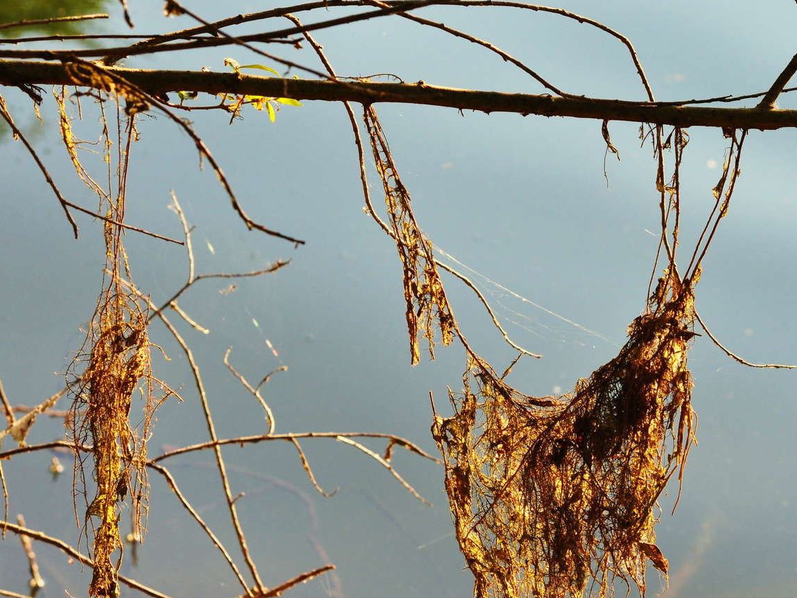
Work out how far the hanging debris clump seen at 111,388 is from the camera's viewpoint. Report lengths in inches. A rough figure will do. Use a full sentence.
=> Relative to the camera, the hanging debris clump seen at 111,388 sits at a depth of 25 in.
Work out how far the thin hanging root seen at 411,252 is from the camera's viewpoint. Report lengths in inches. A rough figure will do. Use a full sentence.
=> Relative to the camera, the thin hanging root seen at 411,252 sits at a depth of 25 in.
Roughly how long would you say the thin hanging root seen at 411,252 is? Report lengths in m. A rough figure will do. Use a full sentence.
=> The actual length of the thin hanging root seen at 411,252 is close to 0.18 m.
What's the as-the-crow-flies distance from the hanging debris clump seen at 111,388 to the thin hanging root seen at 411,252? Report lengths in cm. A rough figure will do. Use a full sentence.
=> The distance from the hanging debris clump seen at 111,388 to the thin hanging root seen at 411,252 is 23 cm.
